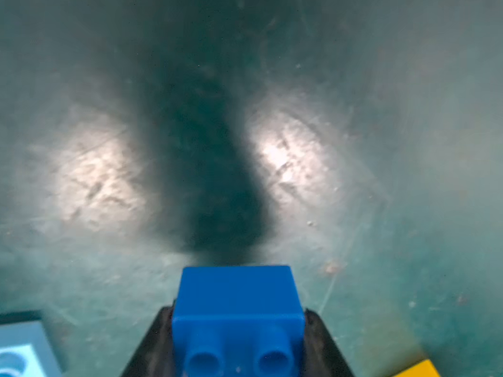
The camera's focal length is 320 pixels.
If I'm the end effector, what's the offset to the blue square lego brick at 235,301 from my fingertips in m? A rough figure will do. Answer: 0.00 meters to the left, 0.02 meters up, 0.01 meters back.
